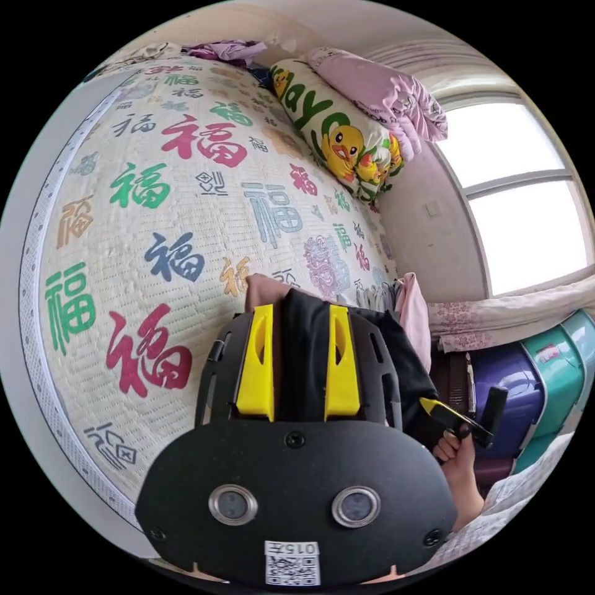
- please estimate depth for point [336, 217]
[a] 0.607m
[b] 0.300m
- [a]
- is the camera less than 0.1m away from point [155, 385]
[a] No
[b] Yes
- [a]
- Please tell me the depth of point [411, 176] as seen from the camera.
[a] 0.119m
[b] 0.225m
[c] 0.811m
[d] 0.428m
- [c]
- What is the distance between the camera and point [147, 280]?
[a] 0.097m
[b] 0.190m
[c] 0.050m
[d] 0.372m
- [b]
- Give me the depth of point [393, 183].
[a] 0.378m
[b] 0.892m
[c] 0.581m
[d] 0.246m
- [b]
